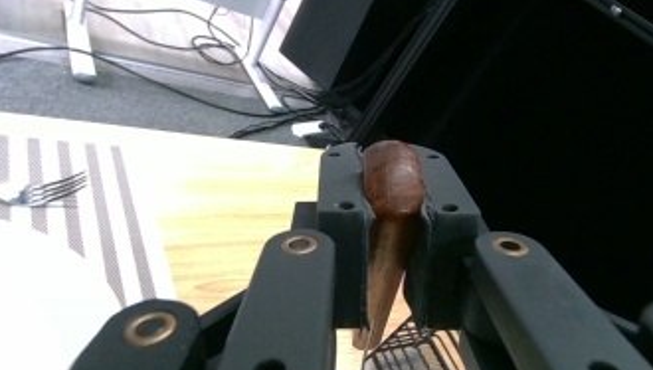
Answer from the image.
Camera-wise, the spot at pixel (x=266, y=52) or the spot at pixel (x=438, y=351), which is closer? The spot at pixel (x=438, y=351).
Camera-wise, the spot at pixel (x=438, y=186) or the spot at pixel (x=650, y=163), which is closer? The spot at pixel (x=438, y=186).
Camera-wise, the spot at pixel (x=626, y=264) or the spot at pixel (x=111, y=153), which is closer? The spot at pixel (x=111, y=153).
